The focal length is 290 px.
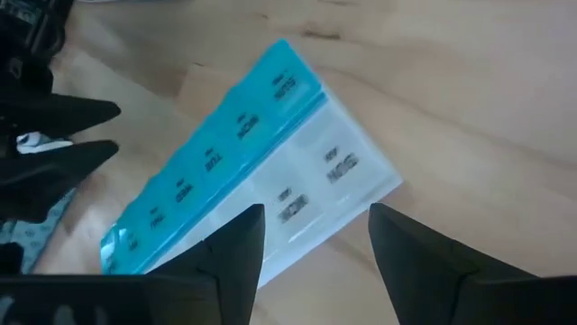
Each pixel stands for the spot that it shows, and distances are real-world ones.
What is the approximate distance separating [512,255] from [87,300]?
13.1 cm

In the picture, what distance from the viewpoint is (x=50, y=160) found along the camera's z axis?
0.181 metres

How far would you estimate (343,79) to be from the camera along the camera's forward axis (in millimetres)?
164

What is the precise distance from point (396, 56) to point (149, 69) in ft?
0.786

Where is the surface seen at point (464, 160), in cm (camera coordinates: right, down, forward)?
(7.4, -0.2, 12.3)

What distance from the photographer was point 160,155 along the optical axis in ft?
0.808

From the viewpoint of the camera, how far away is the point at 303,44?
185 mm

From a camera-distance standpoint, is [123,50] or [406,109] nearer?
[406,109]

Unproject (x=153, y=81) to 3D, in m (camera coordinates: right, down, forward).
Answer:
(-0.130, -0.078, 0.278)

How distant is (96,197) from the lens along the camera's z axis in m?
0.295

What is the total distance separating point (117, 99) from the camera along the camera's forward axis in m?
0.312

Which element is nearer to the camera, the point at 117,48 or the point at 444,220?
the point at 444,220

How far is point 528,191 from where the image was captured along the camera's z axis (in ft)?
0.359

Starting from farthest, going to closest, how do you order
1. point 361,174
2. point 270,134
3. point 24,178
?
point 24,178 → point 270,134 → point 361,174

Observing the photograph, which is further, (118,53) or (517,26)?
(118,53)

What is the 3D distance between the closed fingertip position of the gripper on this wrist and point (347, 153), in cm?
2.7

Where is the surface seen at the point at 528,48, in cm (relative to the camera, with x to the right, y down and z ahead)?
(9.8, -4.7, 11.9)

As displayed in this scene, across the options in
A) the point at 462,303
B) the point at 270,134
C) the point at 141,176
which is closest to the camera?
the point at 462,303

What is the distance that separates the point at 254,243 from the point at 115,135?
0.898ft

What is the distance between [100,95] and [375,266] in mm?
355

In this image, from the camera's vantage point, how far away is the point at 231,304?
0.219 feet

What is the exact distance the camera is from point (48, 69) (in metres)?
0.251

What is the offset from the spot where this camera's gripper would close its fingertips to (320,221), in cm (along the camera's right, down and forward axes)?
(0.2, 0.4, 0.9)

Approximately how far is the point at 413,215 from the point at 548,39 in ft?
0.289

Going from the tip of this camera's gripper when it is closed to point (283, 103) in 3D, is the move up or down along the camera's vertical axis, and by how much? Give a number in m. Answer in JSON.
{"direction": "up", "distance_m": 0.047}

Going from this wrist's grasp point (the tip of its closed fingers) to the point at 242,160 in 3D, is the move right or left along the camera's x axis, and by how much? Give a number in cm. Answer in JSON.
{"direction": "left", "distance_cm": 3.4}

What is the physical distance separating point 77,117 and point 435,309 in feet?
0.794
